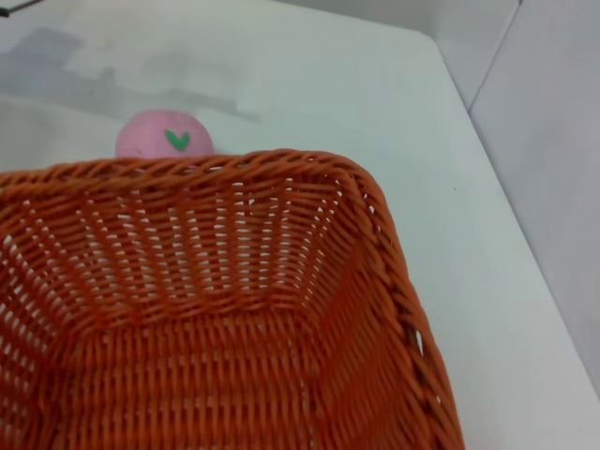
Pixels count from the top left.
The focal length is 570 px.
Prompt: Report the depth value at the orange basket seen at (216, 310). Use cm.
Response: 38.0cm

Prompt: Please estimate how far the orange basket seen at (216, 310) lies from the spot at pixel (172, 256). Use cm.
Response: 5.4cm

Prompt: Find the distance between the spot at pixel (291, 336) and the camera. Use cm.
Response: 37.8cm

